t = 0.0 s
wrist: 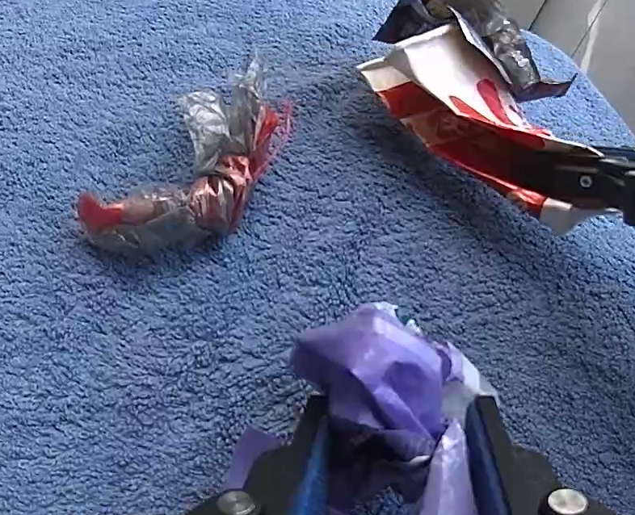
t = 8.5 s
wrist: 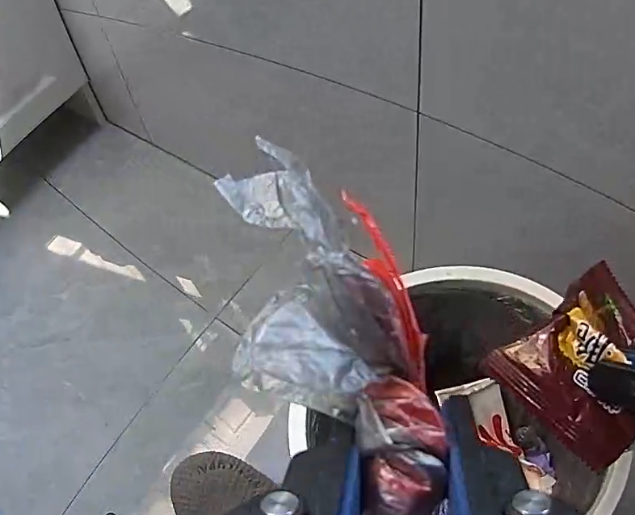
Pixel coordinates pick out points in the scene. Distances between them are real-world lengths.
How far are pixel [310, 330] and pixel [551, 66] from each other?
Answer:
About 30.3 cm apart.
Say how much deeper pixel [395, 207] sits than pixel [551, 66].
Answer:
Depth difference is 27.5 cm.
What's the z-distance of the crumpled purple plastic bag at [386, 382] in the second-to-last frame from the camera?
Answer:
The depth is 10.0 cm.
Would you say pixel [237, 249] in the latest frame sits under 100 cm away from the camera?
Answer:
Yes
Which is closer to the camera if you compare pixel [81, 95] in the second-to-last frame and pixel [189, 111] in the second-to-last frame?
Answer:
The nearer one is pixel [189, 111] in the second-to-last frame.
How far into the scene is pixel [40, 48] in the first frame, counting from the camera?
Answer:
It's roughly 24.1 cm from the lens.
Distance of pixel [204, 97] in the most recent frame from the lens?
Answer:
Around 68.6 cm.
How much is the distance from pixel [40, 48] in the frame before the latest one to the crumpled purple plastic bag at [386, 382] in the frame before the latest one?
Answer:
They're about 27.4 cm apart.
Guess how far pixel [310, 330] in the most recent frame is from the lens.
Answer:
About 12.2 cm from the camera.
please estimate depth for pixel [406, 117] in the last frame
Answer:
That's 46.4 cm.
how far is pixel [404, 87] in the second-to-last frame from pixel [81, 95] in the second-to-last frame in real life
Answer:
Around 16.3 cm.
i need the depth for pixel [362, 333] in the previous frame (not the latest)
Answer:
Somewhere near 10.5 cm.
